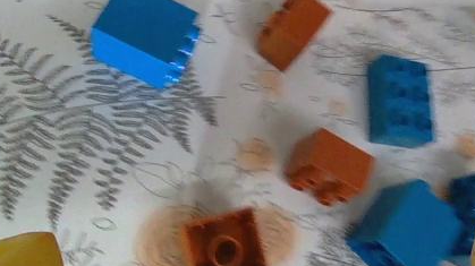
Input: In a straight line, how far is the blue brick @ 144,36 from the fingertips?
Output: About 130mm
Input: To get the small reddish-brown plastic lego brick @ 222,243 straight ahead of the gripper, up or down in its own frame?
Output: Down
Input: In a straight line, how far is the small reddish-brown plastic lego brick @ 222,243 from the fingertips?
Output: About 100mm
